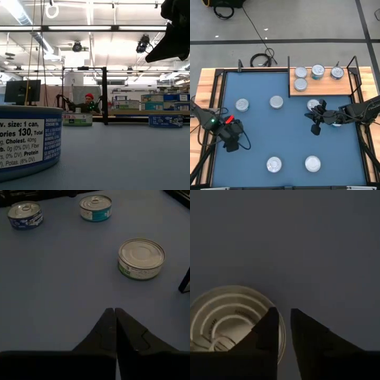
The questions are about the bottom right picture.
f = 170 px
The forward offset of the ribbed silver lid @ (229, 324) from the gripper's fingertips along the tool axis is 1.0 in.
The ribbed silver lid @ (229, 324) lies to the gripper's left.
